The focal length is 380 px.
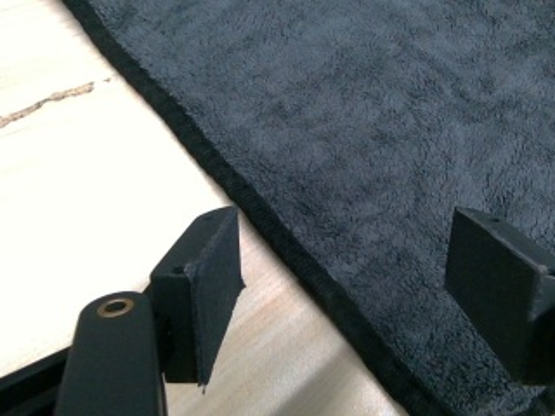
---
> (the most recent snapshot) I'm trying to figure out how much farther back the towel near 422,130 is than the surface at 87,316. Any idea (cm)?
10.7
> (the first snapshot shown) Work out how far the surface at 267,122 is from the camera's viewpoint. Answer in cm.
16.8
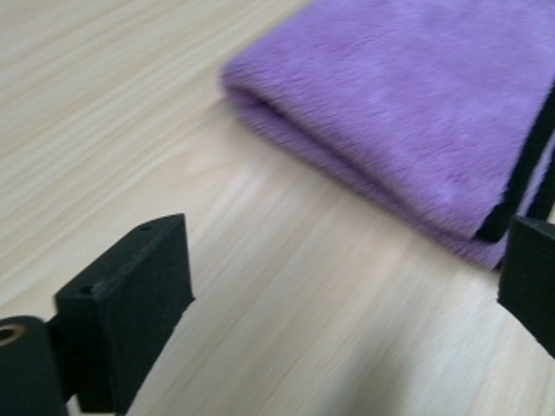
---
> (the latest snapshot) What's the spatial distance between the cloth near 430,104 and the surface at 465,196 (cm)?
5.2
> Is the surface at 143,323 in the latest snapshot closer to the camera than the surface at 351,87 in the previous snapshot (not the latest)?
Yep
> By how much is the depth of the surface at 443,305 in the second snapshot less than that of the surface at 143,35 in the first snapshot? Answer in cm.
4.6
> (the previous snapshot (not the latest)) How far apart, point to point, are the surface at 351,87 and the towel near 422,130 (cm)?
4.1
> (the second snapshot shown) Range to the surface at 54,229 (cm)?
16.1
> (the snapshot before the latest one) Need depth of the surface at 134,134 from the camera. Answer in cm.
15.9
